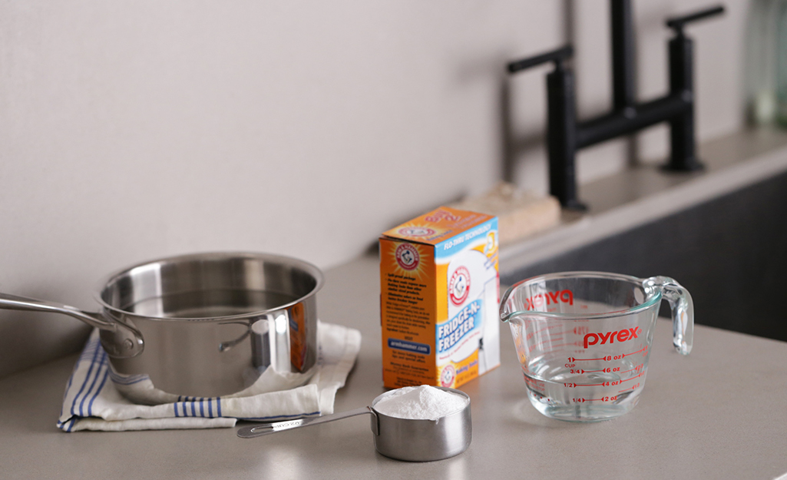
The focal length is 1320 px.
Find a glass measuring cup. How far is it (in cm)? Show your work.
Pixel: (591, 339)
Edge pixels: (520, 361), (693, 308)
Span in the image = sqrt((693 - 520)**2 + (361 - 308)**2) = 181 px
Actual span ~ 12.0 cm
Depth = focal length * actual span / span in the image = 1320 * 12.0 / 181 = 87.5 cm
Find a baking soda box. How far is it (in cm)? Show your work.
Pixel: (440, 298)
Edge pixels: (432, 385), (448, 209)
Span in the image = sqrt((448 - 432)**2 + (385 - 209)**2) = 177 px
Actual span ~ 12.1 cm
Depth = focal length * actual span / span in the image = 1320 * 12.1 / 177 = 90.2 cm
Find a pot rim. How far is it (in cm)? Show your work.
Pixel: (213, 256)
Edge pixels: (94, 290), (323, 276)
Span in the image = sqrt((323 - 94)**2 + (290 - 276)**2) = 229 px
Actual span ~ 16.8 cm
Depth = focal length * actual span / span in the image = 1320 * 16.8 / 229 = 96.8 cm
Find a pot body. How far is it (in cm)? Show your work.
Pixel: (212, 322)
Edge pixels: (101, 341), (315, 306)
Span in the image = sqrt((315 - 101)**2 + (341 - 306)**2) = 217 px
Actual span ~ 14.9 cm
Depth = focal length * actual span / span in the image = 1320 * 14.9 / 217 = 90.6 cm
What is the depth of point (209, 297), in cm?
101.7
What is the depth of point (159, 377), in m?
0.895
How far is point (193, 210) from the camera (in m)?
1.104
